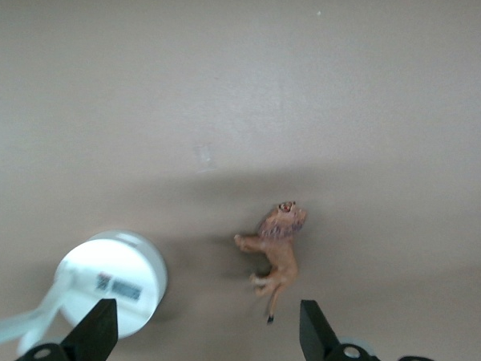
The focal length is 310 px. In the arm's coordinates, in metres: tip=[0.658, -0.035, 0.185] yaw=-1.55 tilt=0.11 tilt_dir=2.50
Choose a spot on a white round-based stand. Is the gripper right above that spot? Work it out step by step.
White round-based stand: pixel (114, 283)
Going straight down, the gripper lands at: (231, 213)
Error right in the image ≈ -0.134 m
Error up in the image ≈ -0.073 m
Image right, in the arm's axes = (cos(yaw), sin(yaw)) = (cos(-1.55), sin(-1.55)) = (0.021, -1.000)
Image up, in the arm's axes = (-sin(yaw), cos(yaw)) = (1.000, 0.021)
Move = error right · image right + error up · image up = -0.134 · (0.021, -1.000) + (-0.073) · (1.000, 0.021) = (-0.076, 0.132) m
Target = tip + move = (0.658, -0.035) + (-0.076, 0.132) = (0.582, 0.097) m
Length of the move = √((-0.076)² + 0.132²) = 0.152 m
Lined up (within 0.02 m)? 0.152 ≥ 0.02, so no
